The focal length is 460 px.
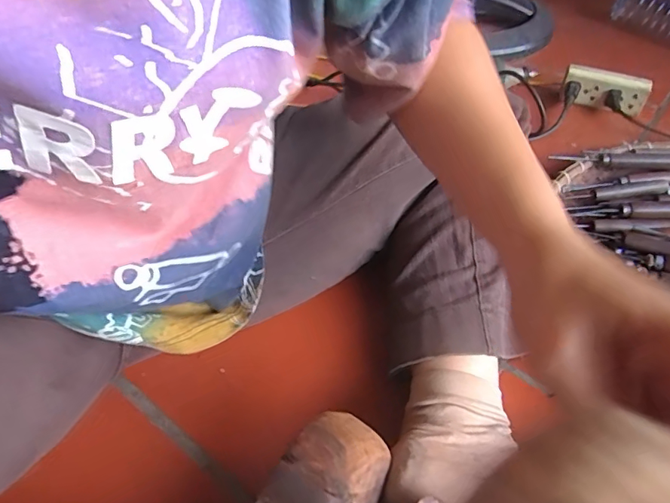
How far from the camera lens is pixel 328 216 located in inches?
15.67

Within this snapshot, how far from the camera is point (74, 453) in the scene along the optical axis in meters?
0.365

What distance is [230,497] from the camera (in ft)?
1.111

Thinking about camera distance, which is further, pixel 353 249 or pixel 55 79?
pixel 353 249

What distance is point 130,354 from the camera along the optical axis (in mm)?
363

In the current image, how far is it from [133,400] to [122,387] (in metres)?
0.015

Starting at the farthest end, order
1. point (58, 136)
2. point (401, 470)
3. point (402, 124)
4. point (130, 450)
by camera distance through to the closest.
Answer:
point (130, 450) → point (402, 124) → point (401, 470) → point (58, 136)

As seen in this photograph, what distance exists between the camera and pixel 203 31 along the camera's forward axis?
0.188 meters

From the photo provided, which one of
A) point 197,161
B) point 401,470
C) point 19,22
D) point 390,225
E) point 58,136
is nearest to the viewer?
point 19,22

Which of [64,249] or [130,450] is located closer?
[64,249]

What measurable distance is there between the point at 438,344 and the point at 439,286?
0.052 meters

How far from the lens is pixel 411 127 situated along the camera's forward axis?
30.6 centimetres

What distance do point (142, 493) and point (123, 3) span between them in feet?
1.040

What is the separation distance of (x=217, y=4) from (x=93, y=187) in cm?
9.3

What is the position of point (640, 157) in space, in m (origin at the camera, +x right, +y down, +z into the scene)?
(0.410, -0.125, 0.575)

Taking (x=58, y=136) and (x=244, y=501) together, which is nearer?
(x=58, y=136)

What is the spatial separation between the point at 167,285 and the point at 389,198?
0.685 feet

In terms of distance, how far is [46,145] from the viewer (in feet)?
0.625

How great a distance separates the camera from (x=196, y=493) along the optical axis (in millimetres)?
343

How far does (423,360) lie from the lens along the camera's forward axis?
1.148ft

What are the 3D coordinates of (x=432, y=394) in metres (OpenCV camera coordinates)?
(0.071, 0.103, 0.327)

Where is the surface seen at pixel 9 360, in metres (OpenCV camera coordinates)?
(-0.168, 0.057, 0.264)

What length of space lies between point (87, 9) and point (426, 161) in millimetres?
196
